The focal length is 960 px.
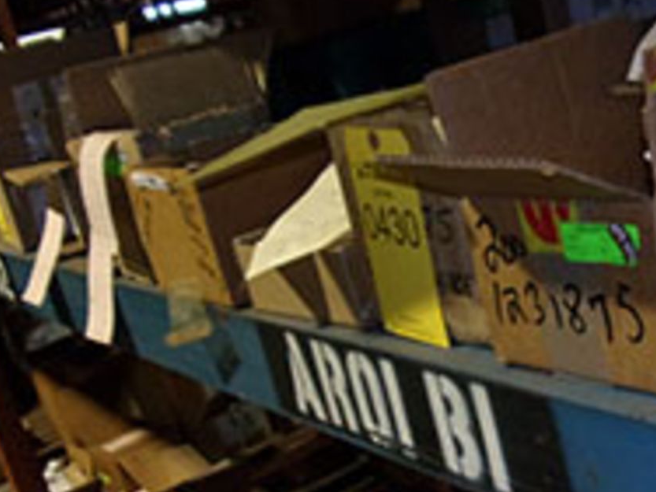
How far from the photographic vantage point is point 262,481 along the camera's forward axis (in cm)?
249

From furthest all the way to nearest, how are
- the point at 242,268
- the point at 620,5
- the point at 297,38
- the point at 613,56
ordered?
the point at 297,38, the point at 620,5, the point at 242,268, the point at 613,56

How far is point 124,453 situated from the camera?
9.16 ft

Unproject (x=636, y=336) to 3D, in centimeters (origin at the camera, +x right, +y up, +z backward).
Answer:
(20, -6, -61)

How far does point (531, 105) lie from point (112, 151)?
74cm

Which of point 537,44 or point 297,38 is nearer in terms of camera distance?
point 537,44

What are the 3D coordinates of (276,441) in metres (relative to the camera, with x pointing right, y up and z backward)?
(-0.13, -0.52, -2.58)

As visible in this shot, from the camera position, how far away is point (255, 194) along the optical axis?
3.61ft

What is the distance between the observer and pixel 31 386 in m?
3.75

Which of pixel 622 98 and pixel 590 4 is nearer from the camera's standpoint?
pixel 622 98

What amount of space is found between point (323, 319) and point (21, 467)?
1.82 meters

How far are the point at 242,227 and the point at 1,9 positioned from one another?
7.34 ft

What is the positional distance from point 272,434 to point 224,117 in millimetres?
1506

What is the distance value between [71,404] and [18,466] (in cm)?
45

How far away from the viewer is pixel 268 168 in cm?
110

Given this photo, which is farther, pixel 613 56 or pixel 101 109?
pixel 101 109

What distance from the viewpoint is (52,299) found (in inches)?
63.8

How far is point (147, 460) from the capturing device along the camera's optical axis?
2.73 meters

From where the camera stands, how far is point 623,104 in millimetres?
820

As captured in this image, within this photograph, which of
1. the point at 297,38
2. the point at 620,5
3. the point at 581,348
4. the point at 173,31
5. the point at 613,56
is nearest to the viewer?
the point at 581,348

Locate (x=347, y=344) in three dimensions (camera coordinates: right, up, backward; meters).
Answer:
(0.02, -0.09, -0.90)

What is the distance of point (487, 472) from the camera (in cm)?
75

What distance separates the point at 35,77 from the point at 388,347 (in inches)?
49.3
